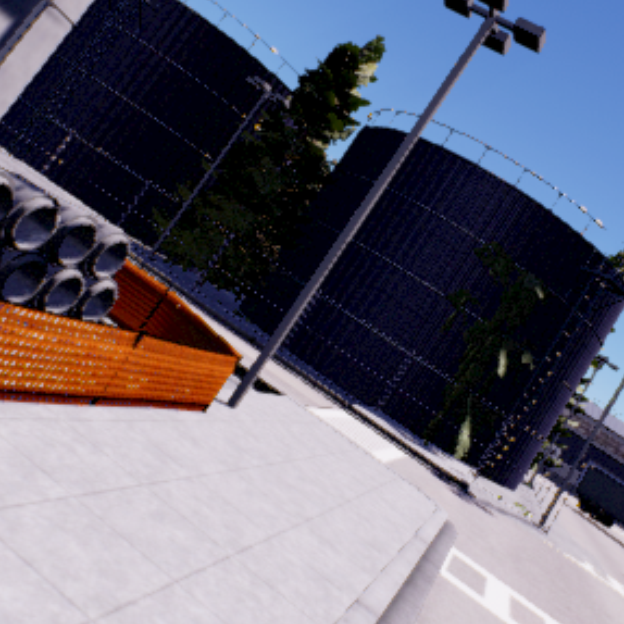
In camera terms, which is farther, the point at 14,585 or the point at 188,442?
the point at 188,442

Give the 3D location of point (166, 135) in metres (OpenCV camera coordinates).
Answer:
(-7.76, -9.91, 39.21)

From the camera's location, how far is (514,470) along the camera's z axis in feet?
115

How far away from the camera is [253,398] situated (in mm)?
16447

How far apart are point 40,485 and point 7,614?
6.33 ft

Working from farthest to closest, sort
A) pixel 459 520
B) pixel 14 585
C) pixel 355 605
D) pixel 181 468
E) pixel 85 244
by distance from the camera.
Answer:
pixel 459 520, pixel 85 244, pixel 181 468, pixel 355 605, pixel 14 585

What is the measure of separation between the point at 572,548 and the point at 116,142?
30197 mm

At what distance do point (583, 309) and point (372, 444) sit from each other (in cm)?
1551

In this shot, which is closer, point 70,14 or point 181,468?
point 181,468

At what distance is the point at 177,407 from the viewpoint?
11.8 m

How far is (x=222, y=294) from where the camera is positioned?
4129 centimetres

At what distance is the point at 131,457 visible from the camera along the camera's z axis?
8.69 meters

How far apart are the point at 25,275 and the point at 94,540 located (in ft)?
24.5

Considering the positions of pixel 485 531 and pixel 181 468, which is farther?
pixel 485 531

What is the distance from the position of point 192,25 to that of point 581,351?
1082 inches

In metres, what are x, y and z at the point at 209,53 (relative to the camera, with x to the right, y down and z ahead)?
(-5.49, -14.59, 38.83)

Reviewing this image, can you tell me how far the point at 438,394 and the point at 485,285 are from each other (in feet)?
17.9

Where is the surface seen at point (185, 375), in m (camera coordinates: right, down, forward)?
(-1.82, 0.89, 11.20)

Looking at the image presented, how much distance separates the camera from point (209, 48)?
1526 inches

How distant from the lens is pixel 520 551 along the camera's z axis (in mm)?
20745

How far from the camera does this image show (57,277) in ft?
42.5

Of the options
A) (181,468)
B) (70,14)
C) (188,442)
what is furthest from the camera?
(70,14)

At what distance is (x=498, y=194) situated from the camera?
104 feet
